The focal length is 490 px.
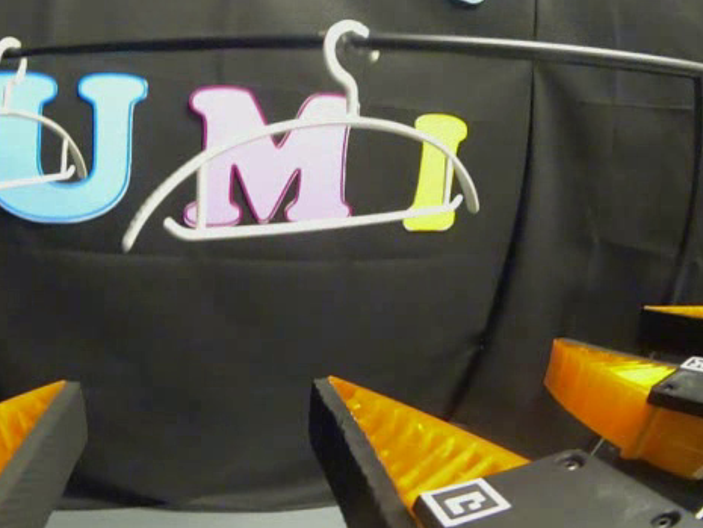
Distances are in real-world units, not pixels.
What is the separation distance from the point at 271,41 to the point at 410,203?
750 millimetres

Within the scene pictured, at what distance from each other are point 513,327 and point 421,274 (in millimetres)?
388

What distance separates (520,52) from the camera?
0.349 metres

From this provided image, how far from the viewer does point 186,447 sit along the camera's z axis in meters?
0.984

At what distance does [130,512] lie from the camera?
0.963 metres

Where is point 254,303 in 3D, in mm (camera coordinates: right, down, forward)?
(-188, 91, 953)

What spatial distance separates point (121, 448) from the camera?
91.4cm

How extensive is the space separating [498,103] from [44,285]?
1126mm

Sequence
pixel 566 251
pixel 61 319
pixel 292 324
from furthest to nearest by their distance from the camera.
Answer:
1. pixel 566 251
2. pixel 292 324
3. pixel 61 319

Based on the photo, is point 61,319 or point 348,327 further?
point 348,327

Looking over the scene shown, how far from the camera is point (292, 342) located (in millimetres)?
1032

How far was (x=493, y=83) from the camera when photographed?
1.111 m

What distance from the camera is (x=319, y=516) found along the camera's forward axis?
1052mm

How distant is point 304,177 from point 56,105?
50.1 cm

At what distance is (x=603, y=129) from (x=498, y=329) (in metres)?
0.662

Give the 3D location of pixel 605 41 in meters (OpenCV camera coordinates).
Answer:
(0.718, -0.573, 1.020)

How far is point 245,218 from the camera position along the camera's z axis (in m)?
0.912

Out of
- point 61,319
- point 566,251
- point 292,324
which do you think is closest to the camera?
point 61,319

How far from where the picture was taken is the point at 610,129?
1060 mm

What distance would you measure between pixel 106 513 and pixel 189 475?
0.245 metres

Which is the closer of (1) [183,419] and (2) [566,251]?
(1) [183,419]

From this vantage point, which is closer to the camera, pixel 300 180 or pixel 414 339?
pixel 300 180

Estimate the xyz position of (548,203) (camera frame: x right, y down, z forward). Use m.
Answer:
(0.541, -0.152, 1.233)
